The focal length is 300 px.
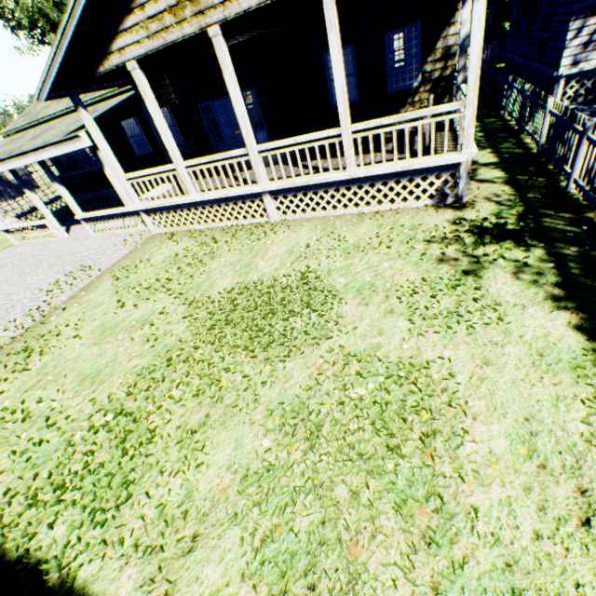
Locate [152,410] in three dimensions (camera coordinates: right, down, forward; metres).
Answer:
(-2.13, 1.64, 4.36)

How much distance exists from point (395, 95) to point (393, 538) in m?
12.0

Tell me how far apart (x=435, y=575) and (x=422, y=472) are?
77 cm

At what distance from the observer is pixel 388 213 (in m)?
7.55

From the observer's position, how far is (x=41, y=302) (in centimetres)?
861

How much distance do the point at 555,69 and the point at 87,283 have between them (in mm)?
17350

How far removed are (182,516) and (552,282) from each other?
5792 millimetres

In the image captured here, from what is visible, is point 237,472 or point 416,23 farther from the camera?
point 416,23

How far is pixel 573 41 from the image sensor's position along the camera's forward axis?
32.2ft

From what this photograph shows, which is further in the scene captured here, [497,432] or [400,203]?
[400,203]

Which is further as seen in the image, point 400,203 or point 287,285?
point 400,203

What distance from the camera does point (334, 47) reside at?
233 inches

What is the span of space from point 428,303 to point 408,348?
1019 millimetres

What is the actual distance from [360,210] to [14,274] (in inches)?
511

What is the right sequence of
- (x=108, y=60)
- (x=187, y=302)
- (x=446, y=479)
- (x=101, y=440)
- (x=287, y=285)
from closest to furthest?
1. (x=446, y=479)
2. (x=101, y=440)
3. (x=287, y=285)
4. (x=187, y=302)
5. (x=108, y=60)

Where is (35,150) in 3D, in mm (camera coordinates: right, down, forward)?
(-8742, -4922, 9938)

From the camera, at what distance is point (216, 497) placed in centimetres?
325

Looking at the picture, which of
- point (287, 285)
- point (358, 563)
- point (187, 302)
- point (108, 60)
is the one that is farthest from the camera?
point (108, 60)

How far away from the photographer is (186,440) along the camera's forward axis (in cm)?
389

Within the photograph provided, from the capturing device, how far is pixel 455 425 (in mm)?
3227

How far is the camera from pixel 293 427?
12.0 ft

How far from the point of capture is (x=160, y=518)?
10.6 ft

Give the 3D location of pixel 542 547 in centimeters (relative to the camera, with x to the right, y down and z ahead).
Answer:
(193, 197, 236)
